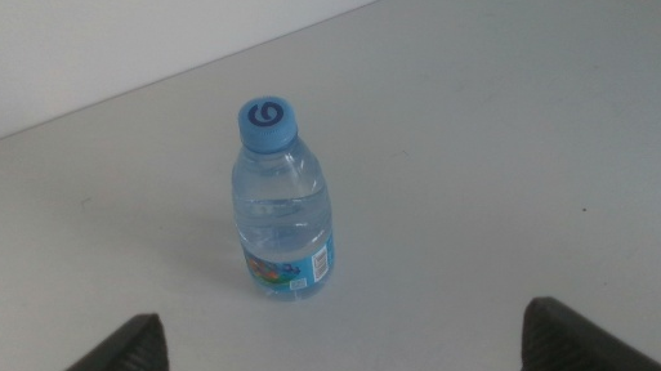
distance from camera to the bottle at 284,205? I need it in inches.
14.2
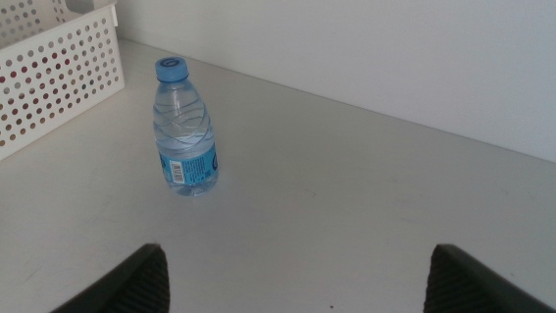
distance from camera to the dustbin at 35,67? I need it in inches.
23.0
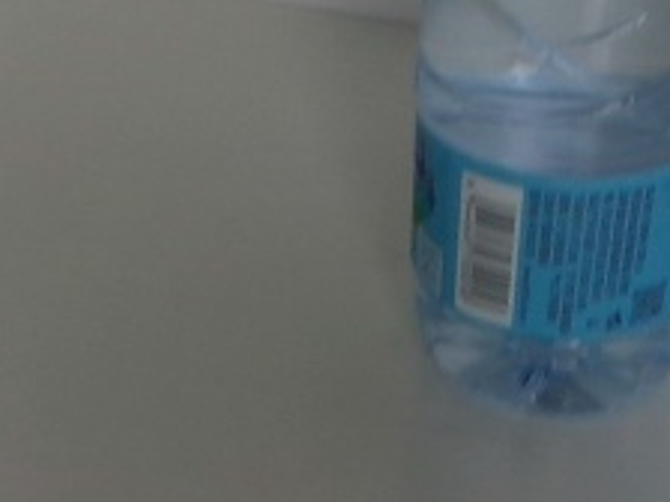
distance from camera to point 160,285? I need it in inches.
14.3
